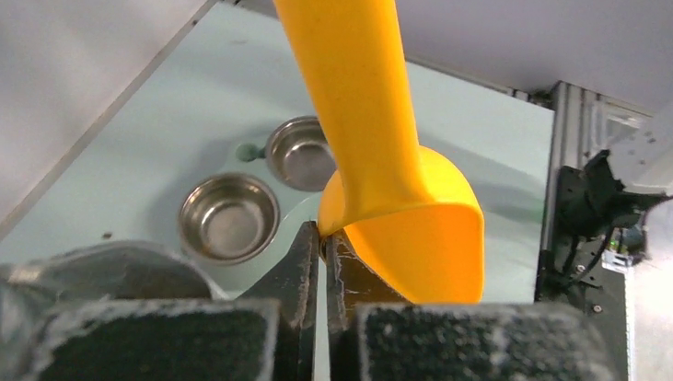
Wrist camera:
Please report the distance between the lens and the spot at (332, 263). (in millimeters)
103 millimeters
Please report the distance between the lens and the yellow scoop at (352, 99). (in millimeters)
89 millimeters
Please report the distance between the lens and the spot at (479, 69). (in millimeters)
815 millimeters
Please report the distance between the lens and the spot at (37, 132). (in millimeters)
540 millimeters
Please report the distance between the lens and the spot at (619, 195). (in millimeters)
488 millimeters
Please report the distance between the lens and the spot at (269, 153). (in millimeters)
568 millimeters
